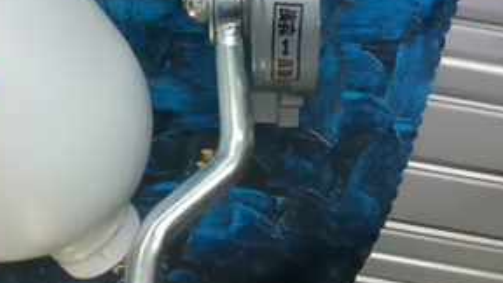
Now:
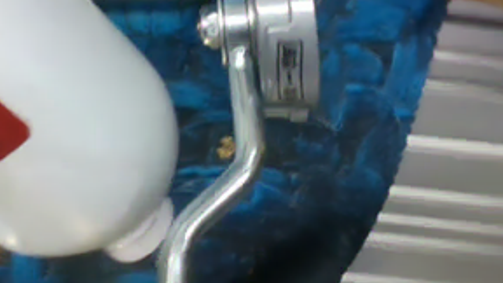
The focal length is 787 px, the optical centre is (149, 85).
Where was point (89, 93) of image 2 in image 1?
[55, 51]
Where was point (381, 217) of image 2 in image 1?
[375, 256]
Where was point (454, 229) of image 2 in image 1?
[454, 273]
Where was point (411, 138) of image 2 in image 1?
[411, 163]
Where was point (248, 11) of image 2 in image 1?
out of view
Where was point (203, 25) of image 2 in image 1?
out of view
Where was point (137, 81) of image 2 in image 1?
[111, 49]
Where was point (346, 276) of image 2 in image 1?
out of view
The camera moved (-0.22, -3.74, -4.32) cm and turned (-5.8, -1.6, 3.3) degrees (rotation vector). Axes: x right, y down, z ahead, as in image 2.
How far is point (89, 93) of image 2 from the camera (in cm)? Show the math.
Match in image 1: (55, 51)
Lens distortion: small
Corrected for the turn = (55, 51) rotated by (5.8, 1.6, -3.3) degrees = (72, -24)
Parallax in y = -24 − 93 = -117 px
Pixels from centre = -24 − 85 = -109 px
Depth = (focal length × move down − pixels from centre × move ahead) ÷ parallax = (787 × (-3.74) − (-109) × (-4.32)) ÷ (-117) = (-2943.38 − 470.88) ÷ (-117) = -3414.26 ÷ (-117) = 29.2 cm
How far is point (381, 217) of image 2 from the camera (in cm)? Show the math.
Match in image 1: (375, 256)
Lens distortion: small
Corrected for the turn = (375, 256) rotated by (5.8, 1.6, -3.3) degrees = (402, 161)
Parallax in y = 161 − 217 = -56 px
Pixels from centre = 161 − 85 = 76 px
Depth = (focal length × move down − pixels from centre × move ahead) ÷ parallax = (787 × (-3.74) − 76 × (-4.32)) ÷ (-56) = (-2943.38 − (-328.32)) ÷ (-56) = -2615.06 ÷ (-56) = 46.7 cm
